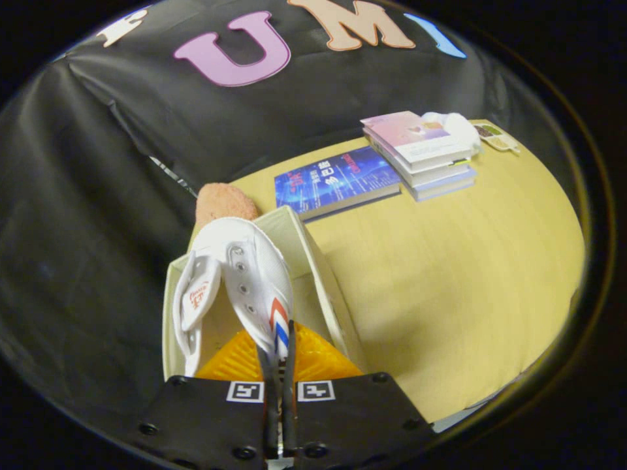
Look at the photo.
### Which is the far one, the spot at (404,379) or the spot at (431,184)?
spot at (431,184)

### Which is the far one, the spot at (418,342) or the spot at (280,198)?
spot at (280,198)

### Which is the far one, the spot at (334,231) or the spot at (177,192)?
spot at (177,192)

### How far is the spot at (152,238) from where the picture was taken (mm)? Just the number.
547

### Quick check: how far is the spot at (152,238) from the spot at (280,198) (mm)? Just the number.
459

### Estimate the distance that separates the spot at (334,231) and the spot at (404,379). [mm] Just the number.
315

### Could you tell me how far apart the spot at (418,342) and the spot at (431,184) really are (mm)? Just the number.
311

